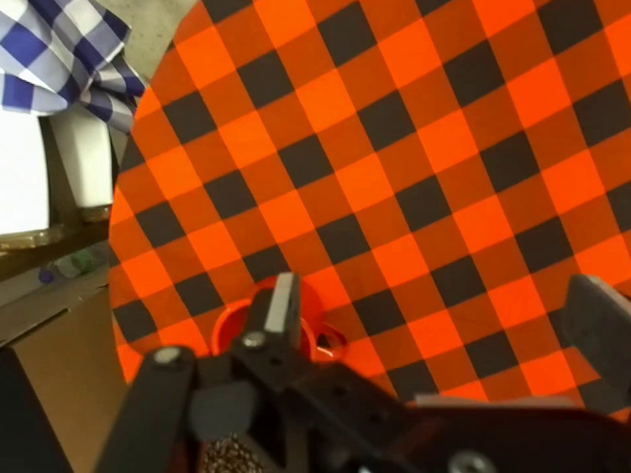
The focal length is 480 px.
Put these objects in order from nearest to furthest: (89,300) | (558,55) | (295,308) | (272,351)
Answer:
(272,351) → (295,308) → (558,55) → (89,300)

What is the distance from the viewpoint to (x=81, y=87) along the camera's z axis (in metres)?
0.75

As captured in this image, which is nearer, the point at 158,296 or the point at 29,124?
the point at 158,296

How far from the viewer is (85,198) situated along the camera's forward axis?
88.4cm

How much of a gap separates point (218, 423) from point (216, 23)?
40.6 cm

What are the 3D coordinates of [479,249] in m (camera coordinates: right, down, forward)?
(0.151, 0.012, 0.436)

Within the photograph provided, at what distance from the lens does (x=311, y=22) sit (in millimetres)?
419

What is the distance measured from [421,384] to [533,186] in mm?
222

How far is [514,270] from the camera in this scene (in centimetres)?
43.4

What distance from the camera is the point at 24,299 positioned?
1199mm

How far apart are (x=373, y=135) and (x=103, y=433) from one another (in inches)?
32.77

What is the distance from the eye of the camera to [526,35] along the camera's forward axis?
38.4cm

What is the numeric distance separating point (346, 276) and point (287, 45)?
0.22m

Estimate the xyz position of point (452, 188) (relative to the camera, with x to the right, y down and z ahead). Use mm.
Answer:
(123, -43, 428)

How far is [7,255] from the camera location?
2.436 feet

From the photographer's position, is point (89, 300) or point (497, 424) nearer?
point (497, 424)

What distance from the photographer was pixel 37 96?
2.282 ft

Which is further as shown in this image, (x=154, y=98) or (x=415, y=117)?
(x=154, y=98)

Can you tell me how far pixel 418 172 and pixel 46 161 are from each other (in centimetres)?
57.0

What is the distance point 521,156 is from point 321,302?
23.1 centimetres

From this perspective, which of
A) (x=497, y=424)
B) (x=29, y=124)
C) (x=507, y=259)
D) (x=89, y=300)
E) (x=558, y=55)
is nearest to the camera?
(x=497, y=424)

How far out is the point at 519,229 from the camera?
1.392 ft

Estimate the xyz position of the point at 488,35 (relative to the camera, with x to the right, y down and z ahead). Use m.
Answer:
(0.142, -0.166, 0.390)
